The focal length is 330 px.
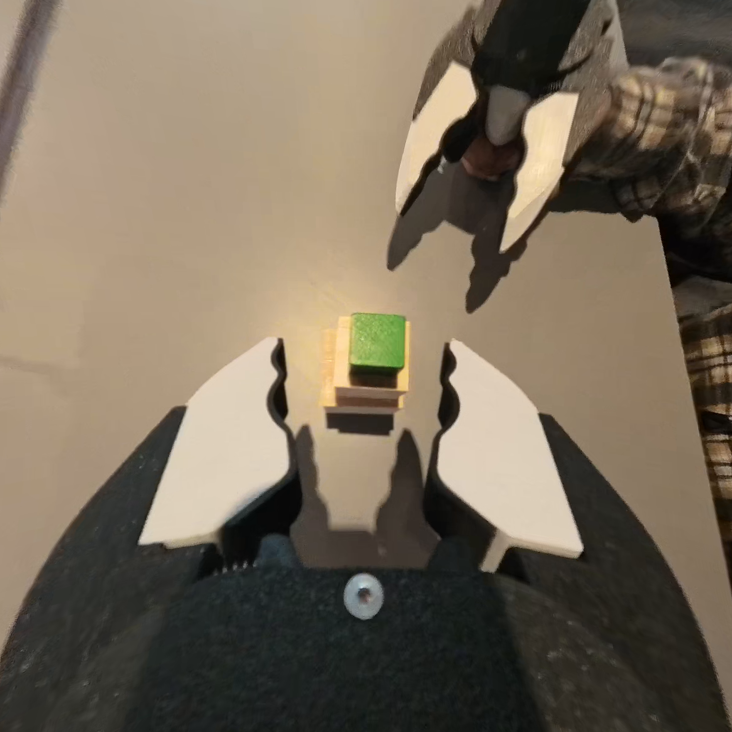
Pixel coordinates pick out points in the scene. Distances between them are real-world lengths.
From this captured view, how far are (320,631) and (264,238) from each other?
0.946ft

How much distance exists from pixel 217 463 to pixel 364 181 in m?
0.299

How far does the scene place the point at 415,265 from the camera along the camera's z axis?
290mm

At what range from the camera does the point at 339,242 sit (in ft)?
0.946

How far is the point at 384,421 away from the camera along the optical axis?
0.849 feet

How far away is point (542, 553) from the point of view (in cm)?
5.9

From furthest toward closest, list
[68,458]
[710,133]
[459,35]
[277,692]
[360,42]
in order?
[360,42] → [710,133] → [68,458] → [459,35] → [277,692]

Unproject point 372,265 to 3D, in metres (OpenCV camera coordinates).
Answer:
(0.005, -0.086, 0.286)

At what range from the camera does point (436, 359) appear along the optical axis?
273 mm

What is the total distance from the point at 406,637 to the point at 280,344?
0.093 meters

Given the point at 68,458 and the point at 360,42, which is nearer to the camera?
the point at 68,458

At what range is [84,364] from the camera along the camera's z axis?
24.8 centimetres

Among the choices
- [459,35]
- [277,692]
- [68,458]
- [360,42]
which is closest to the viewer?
[277,692]

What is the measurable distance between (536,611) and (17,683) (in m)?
0.070

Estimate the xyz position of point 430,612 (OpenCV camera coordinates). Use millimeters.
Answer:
(9, 35, 48)

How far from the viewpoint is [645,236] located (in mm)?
318

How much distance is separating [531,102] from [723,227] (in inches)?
10.99

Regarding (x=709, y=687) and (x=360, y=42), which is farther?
(x=360, y=42)

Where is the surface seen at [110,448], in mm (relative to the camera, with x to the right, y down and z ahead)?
(-180, 58, 237)

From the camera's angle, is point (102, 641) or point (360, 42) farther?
point (360, 42)

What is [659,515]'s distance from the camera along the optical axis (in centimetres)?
26.0

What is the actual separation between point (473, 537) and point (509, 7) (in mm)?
286

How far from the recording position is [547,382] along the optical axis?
27.7 centimetres
